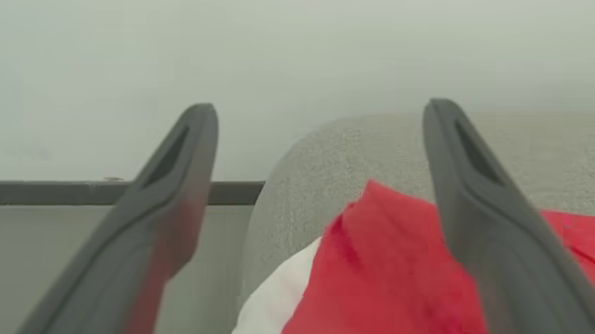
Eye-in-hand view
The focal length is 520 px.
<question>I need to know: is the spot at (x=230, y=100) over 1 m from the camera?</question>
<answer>Nope.</answer>
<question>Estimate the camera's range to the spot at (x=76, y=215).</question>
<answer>0.82 m.</answer>
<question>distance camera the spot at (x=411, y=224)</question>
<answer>That's 0.21 m.</answer>
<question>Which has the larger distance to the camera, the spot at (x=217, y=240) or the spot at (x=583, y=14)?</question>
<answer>The spot at (x=217, y=240), I'd say.</answer>
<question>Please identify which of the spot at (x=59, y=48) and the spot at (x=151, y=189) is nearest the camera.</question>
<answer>The spot at (x=151, y=189), I think.</answer>
